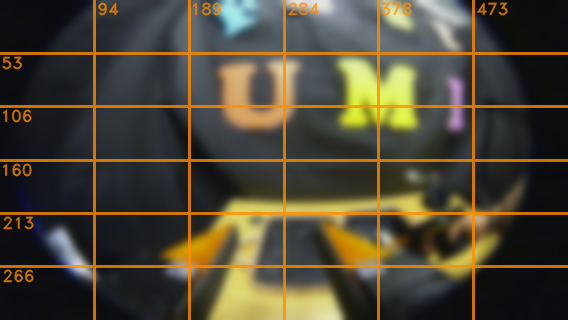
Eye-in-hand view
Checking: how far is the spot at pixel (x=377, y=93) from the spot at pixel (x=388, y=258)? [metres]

Close to 0.607 meters.

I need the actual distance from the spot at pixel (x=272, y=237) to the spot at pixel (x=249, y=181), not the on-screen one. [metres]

That's roughly 0.285 meters.

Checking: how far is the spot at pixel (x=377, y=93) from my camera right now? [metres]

0.501 meters.

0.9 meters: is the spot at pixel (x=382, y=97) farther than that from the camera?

nope

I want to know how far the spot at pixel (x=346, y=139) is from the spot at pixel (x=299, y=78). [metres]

It's about 0.288 meters.

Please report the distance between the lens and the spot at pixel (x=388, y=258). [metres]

I'd estimate 0.069 meters.

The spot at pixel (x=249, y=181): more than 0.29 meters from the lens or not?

yep

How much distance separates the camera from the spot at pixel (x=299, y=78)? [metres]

The camera is 0.522 meters from the spot at pixel (x=299, y=78).

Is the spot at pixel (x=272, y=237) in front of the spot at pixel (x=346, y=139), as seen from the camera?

yep

